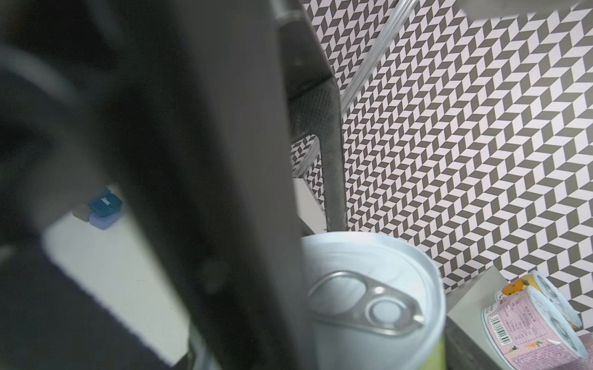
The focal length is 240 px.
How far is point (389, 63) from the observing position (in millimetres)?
671

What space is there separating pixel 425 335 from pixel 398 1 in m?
0.77

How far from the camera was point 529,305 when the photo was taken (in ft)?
0.72

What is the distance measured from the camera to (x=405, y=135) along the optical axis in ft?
2.08

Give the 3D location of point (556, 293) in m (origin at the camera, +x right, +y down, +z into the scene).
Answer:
(0.362, 0.141, 0.293)

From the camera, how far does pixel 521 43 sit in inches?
18.13

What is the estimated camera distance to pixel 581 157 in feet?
1.28

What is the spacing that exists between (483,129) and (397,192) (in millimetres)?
238

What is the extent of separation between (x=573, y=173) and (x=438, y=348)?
583 millimetres

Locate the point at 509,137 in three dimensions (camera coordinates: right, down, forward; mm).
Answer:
(450, -94, 470)

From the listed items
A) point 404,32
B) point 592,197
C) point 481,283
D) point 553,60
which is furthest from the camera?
point 404,32

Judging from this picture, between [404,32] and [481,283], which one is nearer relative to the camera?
[481,283]

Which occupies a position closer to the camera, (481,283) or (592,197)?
(481,283)

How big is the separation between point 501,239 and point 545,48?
36.4 centimetres

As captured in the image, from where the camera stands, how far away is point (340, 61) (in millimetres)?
673

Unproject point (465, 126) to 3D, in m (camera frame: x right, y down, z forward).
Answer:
(0.397, -0.128, 0.531)

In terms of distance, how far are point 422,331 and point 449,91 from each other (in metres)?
0.65

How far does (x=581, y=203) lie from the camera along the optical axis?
0.39 meters

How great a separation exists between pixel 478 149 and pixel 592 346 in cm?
37.6

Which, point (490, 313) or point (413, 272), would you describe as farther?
point (490, 313)

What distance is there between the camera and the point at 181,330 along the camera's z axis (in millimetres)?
419

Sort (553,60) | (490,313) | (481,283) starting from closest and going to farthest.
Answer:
(490,313)
(481,283)
(553,60)

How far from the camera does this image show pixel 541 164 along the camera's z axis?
43.1cm
